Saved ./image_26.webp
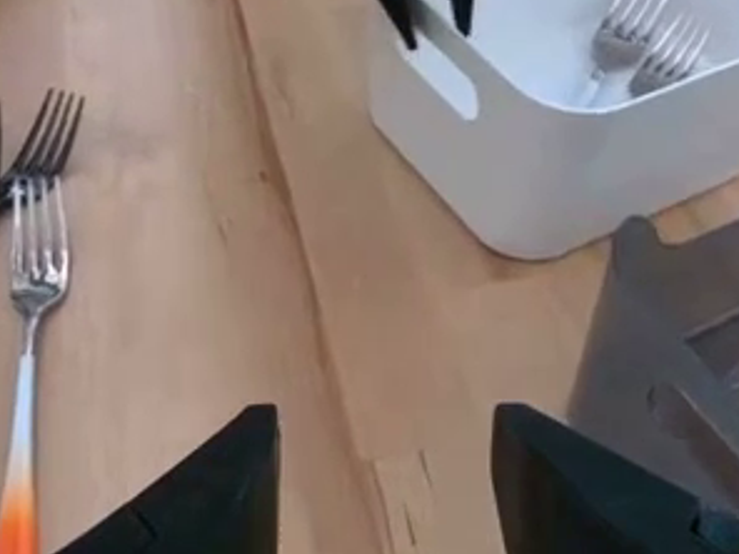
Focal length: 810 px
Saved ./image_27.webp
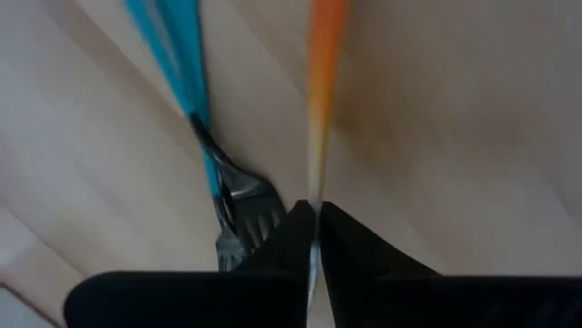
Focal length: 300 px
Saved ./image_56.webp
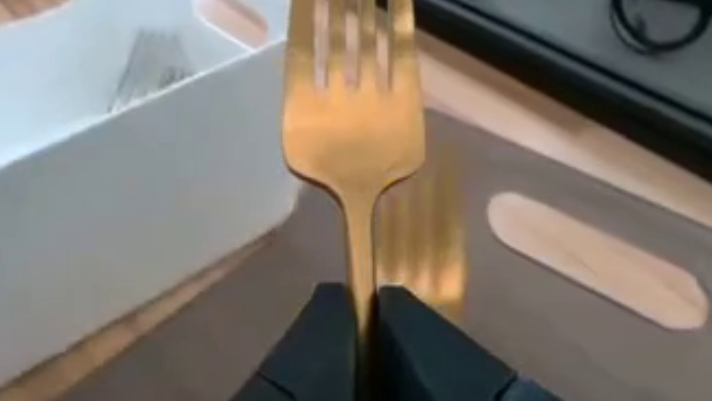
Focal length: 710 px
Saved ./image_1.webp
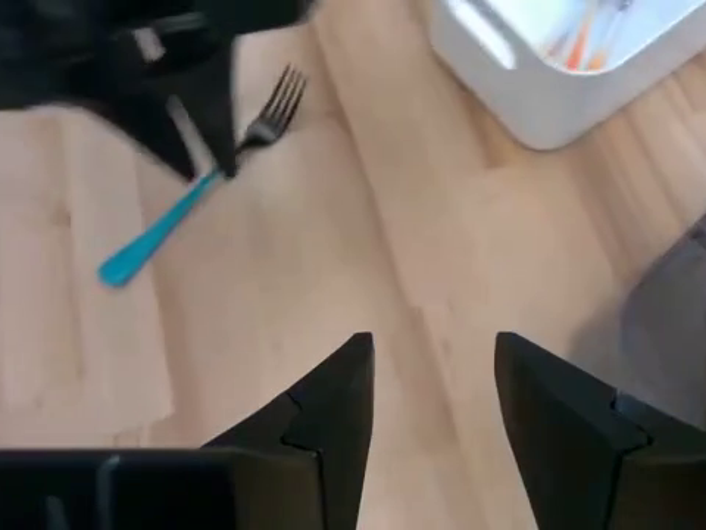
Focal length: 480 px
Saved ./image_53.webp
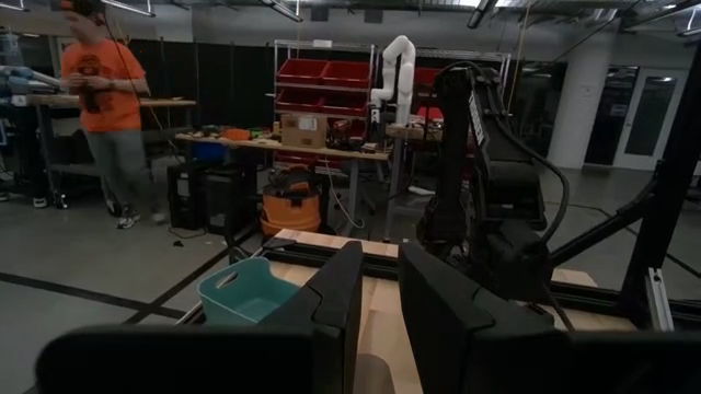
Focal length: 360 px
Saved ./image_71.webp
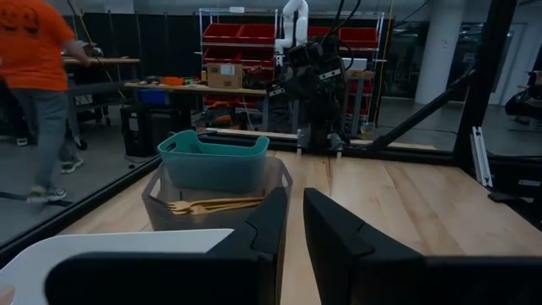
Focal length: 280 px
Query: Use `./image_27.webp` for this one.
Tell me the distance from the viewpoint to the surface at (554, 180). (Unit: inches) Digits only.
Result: 3.7
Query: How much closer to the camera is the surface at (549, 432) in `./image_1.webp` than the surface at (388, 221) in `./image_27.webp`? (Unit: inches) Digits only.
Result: 1.4
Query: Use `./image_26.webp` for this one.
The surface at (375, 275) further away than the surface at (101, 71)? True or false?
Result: false
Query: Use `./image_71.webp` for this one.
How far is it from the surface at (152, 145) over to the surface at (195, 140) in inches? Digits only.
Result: 102.2
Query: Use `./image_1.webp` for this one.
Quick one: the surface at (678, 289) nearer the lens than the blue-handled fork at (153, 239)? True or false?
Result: true
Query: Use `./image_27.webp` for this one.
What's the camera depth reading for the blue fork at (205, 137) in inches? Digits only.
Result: 4.4
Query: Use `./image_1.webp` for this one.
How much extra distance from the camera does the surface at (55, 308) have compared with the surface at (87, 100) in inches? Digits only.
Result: 3.2
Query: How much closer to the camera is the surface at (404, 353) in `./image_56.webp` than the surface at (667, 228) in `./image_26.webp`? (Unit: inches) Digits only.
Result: 10.2
